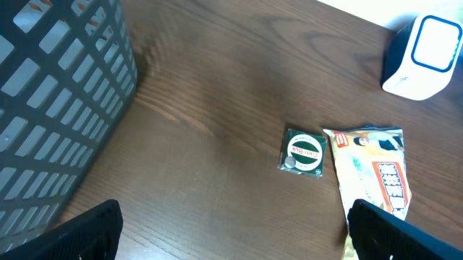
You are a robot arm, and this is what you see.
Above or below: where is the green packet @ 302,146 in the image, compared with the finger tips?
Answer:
above
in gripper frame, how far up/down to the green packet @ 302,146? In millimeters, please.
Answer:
down 108mm
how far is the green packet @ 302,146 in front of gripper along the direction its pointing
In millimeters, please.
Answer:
241mm
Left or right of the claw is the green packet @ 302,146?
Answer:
right
